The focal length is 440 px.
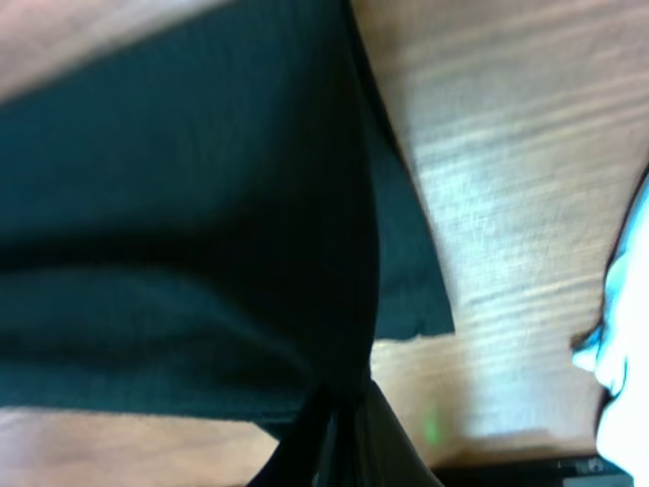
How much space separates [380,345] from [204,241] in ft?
0.411

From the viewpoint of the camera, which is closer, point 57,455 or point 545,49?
point 545,49

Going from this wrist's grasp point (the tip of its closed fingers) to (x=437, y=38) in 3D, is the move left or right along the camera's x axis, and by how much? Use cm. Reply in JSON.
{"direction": "right", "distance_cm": 3.7}

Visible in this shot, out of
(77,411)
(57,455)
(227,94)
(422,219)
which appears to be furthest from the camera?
(57,455)

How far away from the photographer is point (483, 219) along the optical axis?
20.7 centimetres

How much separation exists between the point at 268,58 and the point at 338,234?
0.088 m

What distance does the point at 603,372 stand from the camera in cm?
25.2

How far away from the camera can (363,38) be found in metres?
0.162

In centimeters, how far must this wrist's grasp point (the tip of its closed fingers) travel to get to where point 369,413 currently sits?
2.2

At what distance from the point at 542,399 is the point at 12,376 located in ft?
1.261

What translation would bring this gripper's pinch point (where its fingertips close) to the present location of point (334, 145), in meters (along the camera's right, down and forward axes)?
(0.000, -0.077, 0.096)

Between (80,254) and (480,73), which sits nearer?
(480,73)

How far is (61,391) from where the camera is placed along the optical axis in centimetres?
33.9

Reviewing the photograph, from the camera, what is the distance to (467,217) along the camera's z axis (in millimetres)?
207

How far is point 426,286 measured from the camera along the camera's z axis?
0.771 feet

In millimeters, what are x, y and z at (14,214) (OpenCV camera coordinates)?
(-162, -15, 236)

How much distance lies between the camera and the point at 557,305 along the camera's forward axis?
9.35 inches

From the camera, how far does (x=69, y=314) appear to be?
286 millimetres

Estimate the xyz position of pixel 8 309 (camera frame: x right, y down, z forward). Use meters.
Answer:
(-0.201, 0.042, 0.288)

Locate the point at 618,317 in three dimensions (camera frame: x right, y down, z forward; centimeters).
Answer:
(15.5, 3.9, 22.2)

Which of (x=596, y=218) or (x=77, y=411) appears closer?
(x=596, y=218)

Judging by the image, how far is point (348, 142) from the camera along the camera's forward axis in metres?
0.189

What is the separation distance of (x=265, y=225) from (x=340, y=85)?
0.082m

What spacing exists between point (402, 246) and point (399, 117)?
6.8 cm

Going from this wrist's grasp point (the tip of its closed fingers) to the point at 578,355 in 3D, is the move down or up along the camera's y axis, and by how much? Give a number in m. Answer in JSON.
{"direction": "down", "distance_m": 0.032}

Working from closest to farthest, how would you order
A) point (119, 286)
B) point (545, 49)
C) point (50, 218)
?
1. point (545, 49)
2. point (50, 218)
3. point (119, 286)
